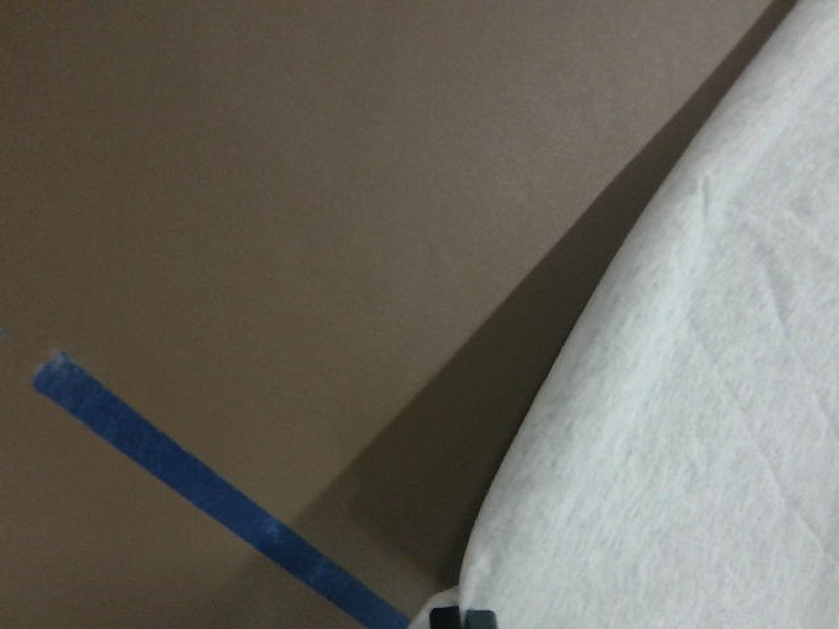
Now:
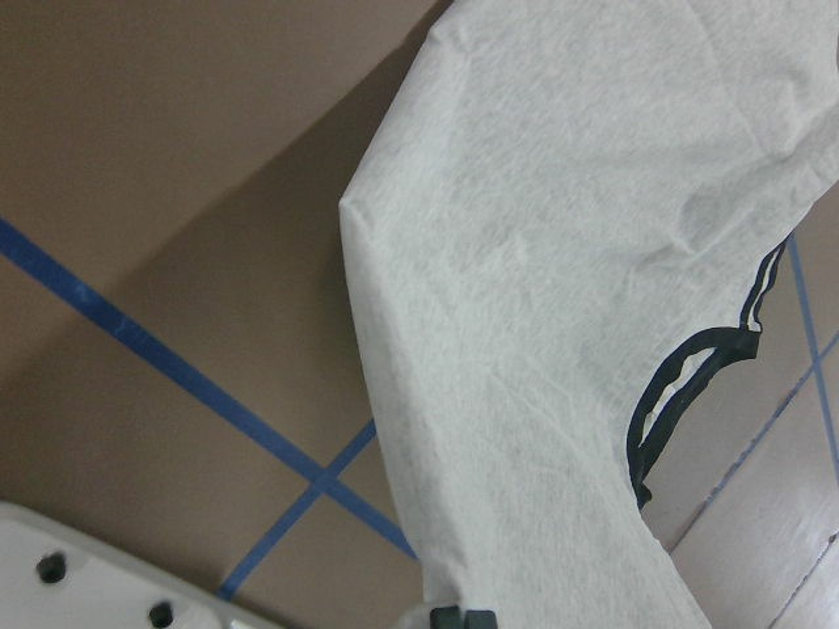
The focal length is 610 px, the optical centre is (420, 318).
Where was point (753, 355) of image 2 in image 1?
out of view
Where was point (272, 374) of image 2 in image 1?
hidden
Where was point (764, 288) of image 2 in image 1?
out of view
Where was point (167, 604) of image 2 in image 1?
out of view
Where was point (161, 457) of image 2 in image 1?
out of view
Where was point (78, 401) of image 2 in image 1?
out of view
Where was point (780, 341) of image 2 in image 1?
out of view
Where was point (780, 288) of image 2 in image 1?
out of view
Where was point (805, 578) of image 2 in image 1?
out of view
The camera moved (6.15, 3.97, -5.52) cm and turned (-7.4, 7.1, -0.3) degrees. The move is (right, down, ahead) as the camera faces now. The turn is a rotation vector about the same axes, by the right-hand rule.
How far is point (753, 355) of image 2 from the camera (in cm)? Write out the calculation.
Match in image 1: out of view, so can't triangulate
Estimated depth ≈ 54.9 cm
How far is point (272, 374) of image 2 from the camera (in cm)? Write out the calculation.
Match in image 1: hidden, so can't triangulate
Estimated depth ≈ 29.5 cm
